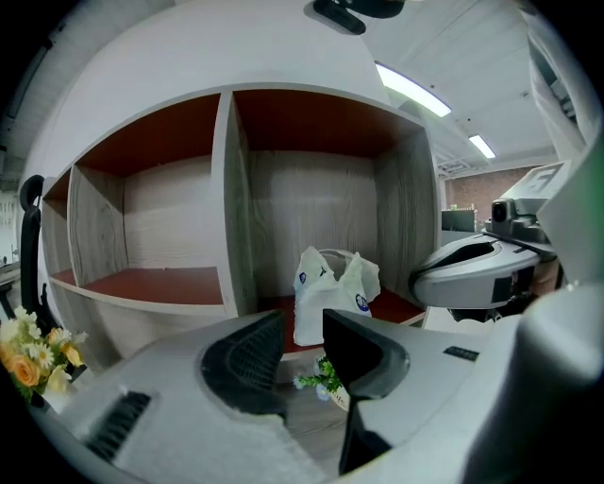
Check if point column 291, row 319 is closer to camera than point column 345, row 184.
Yes
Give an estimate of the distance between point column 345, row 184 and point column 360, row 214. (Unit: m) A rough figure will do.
0.06 meters
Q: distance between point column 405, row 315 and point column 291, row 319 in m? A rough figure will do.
0.16 meters
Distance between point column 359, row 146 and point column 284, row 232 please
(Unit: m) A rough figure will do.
0.20 meters
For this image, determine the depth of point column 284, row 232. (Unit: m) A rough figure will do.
0.24 meters
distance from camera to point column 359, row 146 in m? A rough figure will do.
0.21 meters
